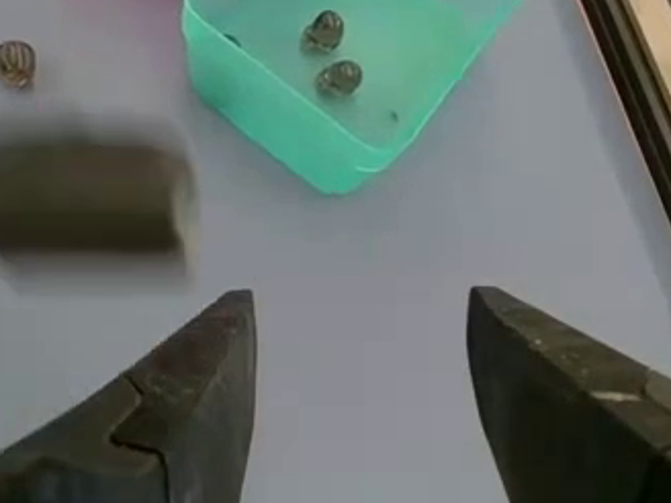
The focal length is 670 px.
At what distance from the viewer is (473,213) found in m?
0.37

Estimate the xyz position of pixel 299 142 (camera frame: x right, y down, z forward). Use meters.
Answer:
(-0.018, -0.053, 0.317)

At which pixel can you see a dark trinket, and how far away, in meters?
(13, 60), 0.311 meters

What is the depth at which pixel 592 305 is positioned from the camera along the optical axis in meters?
0.37

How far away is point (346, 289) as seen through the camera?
0.33 metres

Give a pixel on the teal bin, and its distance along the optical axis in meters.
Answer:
[359, 25], 0.397 meters

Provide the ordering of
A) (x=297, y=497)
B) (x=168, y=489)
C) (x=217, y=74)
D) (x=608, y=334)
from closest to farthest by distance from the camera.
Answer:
(x=168, y=489)
(x=297, y=497)
(x=217, y=74)
(x=608, y=334)

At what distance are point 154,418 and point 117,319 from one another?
0.24 meters

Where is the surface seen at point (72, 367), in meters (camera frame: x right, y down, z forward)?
(-0.114, 0.050, 0.282)

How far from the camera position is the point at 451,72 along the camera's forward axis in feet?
1.32

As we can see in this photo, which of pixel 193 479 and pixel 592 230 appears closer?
pixel 193 479

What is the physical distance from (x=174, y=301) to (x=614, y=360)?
0.25 meters

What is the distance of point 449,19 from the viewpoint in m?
0.42

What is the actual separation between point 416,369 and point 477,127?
0.503 feet

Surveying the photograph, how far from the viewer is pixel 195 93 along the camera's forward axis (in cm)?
34.7

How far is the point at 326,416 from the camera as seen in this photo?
0.31m

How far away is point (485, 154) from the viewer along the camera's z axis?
390 mm

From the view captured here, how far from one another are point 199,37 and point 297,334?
14.6 centimetres

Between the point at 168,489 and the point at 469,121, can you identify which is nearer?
the point at 168,489
